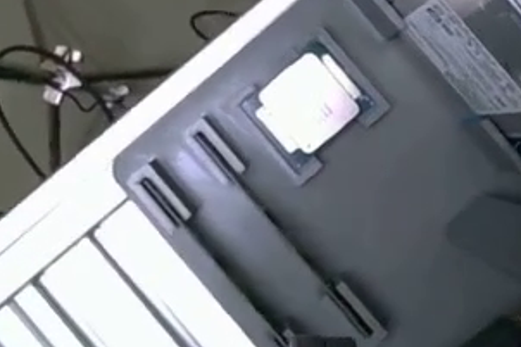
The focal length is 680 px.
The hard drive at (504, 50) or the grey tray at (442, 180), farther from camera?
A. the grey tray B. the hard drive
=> A
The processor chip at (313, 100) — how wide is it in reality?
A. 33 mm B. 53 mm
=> B
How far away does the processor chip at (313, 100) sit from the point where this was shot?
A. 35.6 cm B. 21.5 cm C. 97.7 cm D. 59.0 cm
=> A
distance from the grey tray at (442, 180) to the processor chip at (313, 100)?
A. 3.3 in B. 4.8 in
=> A
